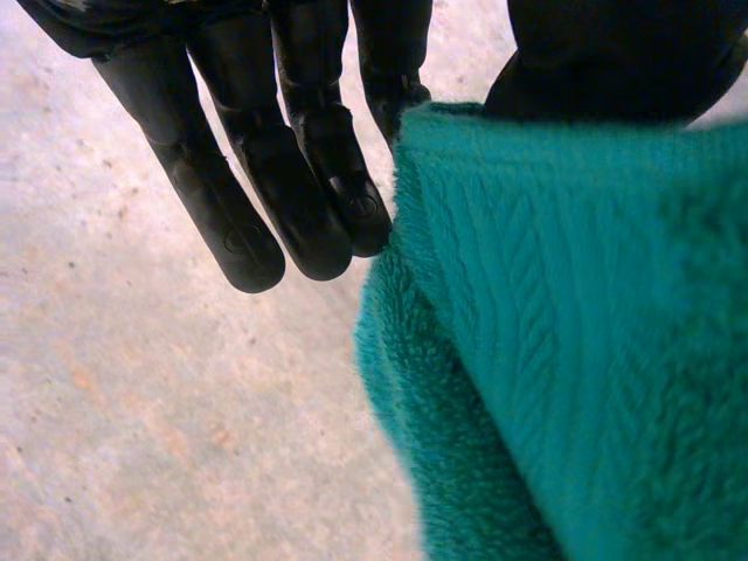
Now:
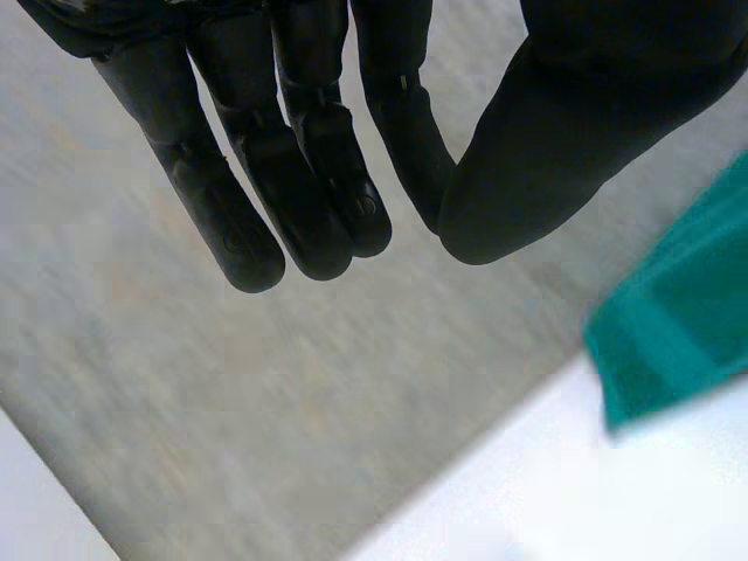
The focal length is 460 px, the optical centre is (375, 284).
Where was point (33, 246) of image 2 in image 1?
[50, 473]
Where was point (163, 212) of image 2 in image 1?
[164, 434]
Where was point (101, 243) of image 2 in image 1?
[109, 466]
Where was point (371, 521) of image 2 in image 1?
out of view
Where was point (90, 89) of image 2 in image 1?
[108, 334]
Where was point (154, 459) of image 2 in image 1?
out of view
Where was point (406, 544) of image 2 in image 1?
out of view
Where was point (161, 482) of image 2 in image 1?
out of view
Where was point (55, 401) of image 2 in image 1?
out of view
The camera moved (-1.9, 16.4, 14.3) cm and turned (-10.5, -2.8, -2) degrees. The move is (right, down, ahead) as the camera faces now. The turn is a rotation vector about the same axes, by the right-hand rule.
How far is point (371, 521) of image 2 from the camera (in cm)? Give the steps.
In image 1: out of view, so can't triangulate
Depth ≈ 54.5 cm
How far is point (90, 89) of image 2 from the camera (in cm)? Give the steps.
In image 1: (108, 334)
Lens distortion: small
Without the rotation = (108, 334) rotated by (10.5, 2.8, 2) degrees = (137, 241)
Parallax in y = 241 - 89 = 152 px
Pixels from centre = 241 - 284 = -43 px
Depth = (focal length · move down - pixels from centre · move ahead) / parallax = (460 · 16.4 - (-43) · 14.3) / 152 = (7544 - (-614.9)) / 152 = 8158.9 / 152 = 53.7 cm
